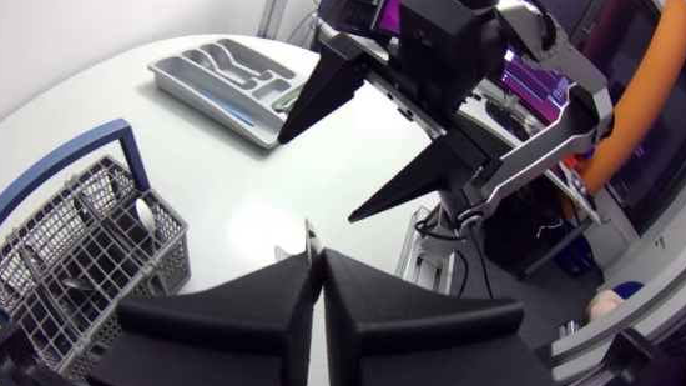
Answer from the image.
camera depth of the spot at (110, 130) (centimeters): 16.1
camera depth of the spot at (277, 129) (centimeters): 55.4
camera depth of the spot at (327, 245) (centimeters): 43.4
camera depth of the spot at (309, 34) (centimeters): 146.0
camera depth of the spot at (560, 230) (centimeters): 136.5
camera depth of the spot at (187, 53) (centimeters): 56.0
